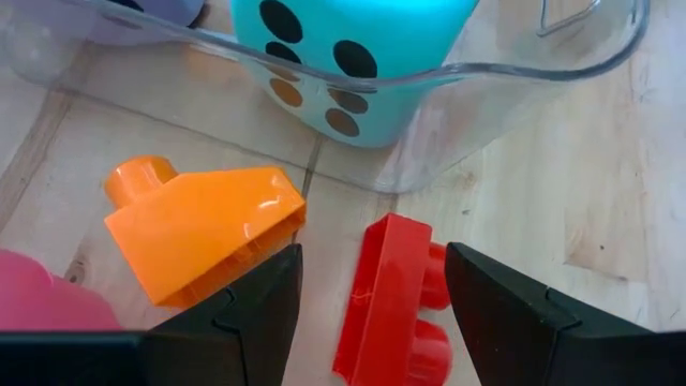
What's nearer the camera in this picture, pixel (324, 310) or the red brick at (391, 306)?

The red brick at (391, 306) is closer to the camera.

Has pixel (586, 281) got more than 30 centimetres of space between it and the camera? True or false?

false

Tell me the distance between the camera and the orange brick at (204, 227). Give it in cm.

Its depth is about 12.5 centimetres.

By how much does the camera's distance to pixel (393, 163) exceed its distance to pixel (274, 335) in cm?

Roughly 9.9 centimetres.

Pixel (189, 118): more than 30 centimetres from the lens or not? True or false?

false

